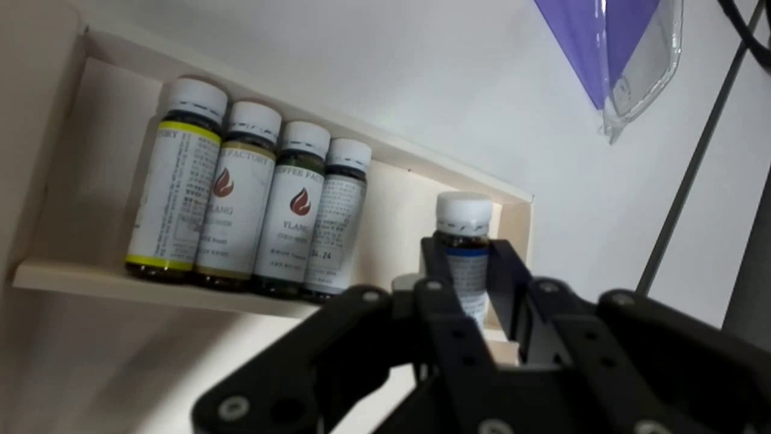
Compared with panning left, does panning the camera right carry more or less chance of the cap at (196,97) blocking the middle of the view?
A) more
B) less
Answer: B) less
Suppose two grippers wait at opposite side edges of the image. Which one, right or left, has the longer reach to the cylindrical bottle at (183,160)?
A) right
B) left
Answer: A) right
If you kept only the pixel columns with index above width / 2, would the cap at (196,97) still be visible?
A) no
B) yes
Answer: A) no
